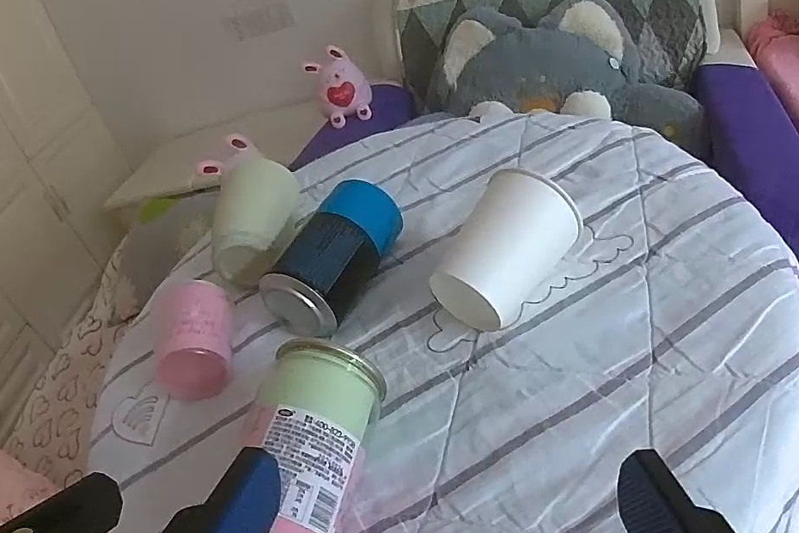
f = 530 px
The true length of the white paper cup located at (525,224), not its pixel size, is 10.3 centimeters.
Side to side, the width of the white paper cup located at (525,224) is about 6.0 centimeters.
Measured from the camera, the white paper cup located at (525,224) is 31.2 centimeters away.
